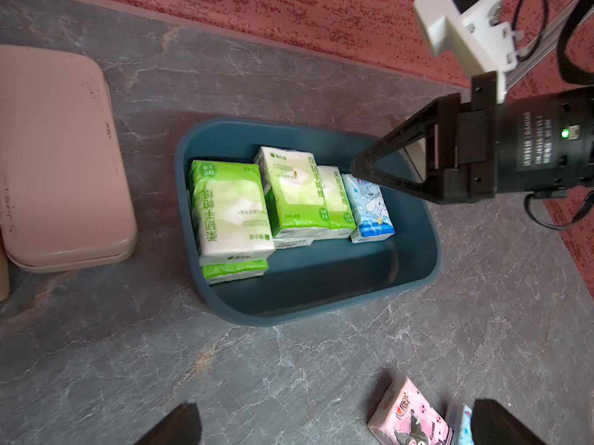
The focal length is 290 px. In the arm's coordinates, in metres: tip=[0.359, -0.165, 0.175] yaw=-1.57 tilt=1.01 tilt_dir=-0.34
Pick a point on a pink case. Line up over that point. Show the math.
Pink case: pixel (406, 424)
Where the gripper would land: (238, 408)
Error right in the image ≈ 0.143 m
Error up in the image ≈ -0.012 m
Image right, in the arm's axes = (cos(yaw), sin(yaw)) = (cos(-1.57), sin(-1.57)) = (0.001, -1.000)
Image up, in the arm's axes = (-sin(yaw), cos(yaw)) = (1.000, 0.001)
Move = error right * image right + error up * image up = 0.143 * (0.001, -1.000) + (-0.012) * (1.000, 0.001) = (-0.012, -0.143) m
New position = tip + move = (0.359, -0.165) + (-0.012, -0.143) = (0.347, -0.308) m
Distance to move = sqrt((-0.012)^2 + (-0.143)^2) = 0.144 m
Lined up already (within 0.02 m)? 0.144 >= 0.02, so no
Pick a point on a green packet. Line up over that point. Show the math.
Green packet: pixel (290, 176)
Where the gripper would land: (238, 408)
Error right in the image ≈ 0.006 m
Error up in the image ≈ 0.172 m
Image right, in the arm's axes = (cos(yaw), sin(yaw)) = (cos(-1.57), sin(-1.57)) = (0.001, -1.000)
Image up, in the arm's axes = (-sin(yaw), cos(yaw)) = (1.000, 0.001)
Move = error right * image right + error up * image up = 0.006 * (0.001, -1.000) + 0.172 * (1.000, 0.001) = (0.172, -0.006) m
New position = tip + move = (0.359, -0.165) + (0.172, -0.006) = (0.531, -0.171) m
Distance to move = sqrt(0.172^2 + (-0.006)^2) = 0.172 m
Lined up already (within 0.02 m)? 0.172 >= 0.02, so no
